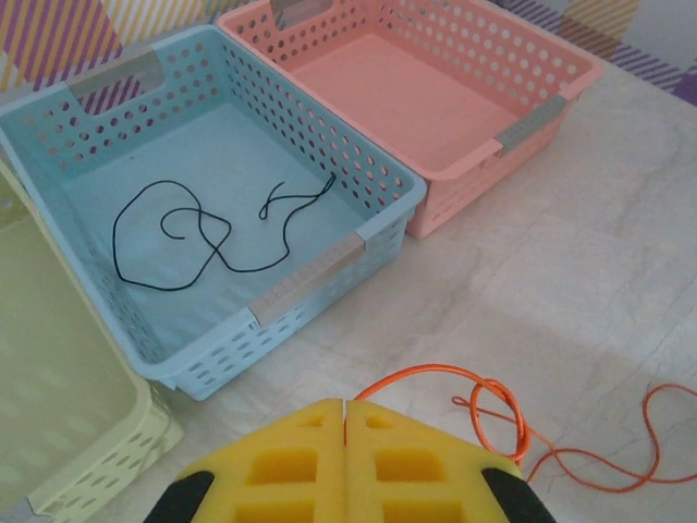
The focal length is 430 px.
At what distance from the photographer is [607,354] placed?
30.0 cm

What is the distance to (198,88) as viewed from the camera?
17.12 inches

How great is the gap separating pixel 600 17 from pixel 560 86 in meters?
0.260

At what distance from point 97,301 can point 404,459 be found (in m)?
0.226

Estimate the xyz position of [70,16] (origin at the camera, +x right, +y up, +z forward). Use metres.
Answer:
(-0.233, 0.211, 0.362)

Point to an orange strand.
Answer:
(425, 368)

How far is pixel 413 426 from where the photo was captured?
3.02 inches

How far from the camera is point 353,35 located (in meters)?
0.516

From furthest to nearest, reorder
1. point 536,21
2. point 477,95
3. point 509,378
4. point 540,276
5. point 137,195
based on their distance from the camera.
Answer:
1. point 536,21
2. point 477,95
3. point 137,195
4. point 540,276
5. point 509,378

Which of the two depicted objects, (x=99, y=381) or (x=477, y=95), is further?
(x=477, y=95)

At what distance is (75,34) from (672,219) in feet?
1.785

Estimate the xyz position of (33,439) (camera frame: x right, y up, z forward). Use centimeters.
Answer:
(-20.4, -11.7, 28.0)

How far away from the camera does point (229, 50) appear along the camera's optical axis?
1.312 ft

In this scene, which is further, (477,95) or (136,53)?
(477,95)

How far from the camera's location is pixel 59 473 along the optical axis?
19.3 centimetres

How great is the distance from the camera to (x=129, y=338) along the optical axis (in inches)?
9.19

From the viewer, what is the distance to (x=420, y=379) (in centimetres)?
29.5

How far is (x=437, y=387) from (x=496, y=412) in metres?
0.041
